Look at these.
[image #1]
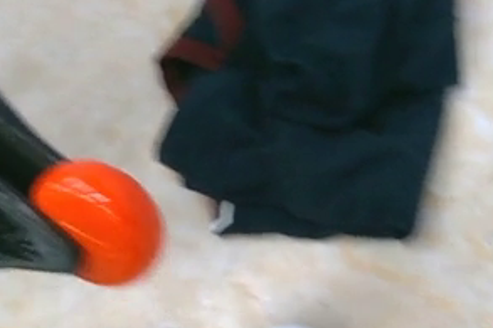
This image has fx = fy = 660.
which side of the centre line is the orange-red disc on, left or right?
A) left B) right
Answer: A
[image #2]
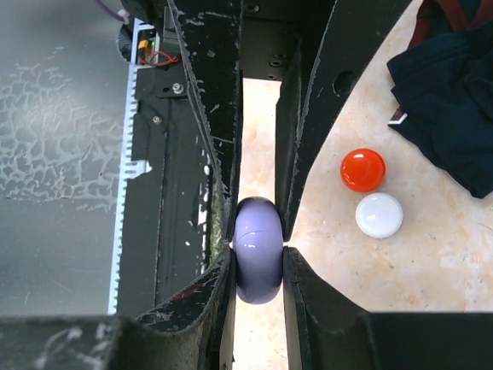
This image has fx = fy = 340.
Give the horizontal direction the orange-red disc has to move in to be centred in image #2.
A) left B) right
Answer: A
